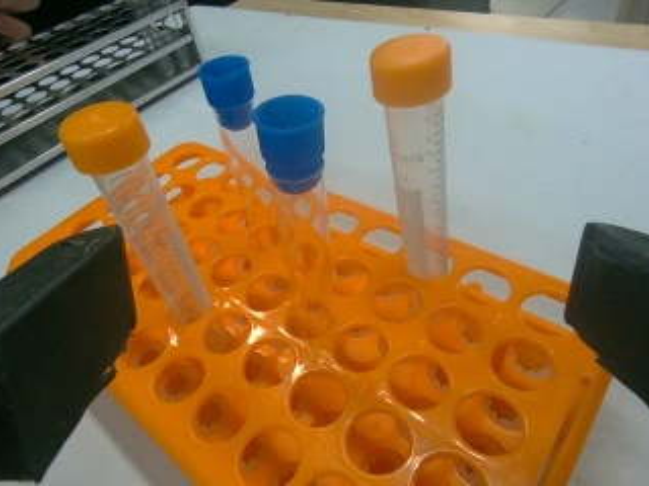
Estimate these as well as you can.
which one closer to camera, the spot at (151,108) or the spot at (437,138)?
The spot at (437,138)
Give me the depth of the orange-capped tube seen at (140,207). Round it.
About 13 cm
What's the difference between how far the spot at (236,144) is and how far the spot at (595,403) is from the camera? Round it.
About 3 cm
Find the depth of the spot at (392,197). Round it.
About 27 cm
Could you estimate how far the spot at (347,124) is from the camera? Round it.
About 34 cm
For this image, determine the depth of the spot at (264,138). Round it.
About 10 cm
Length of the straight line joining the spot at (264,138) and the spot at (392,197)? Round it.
About 18 cm
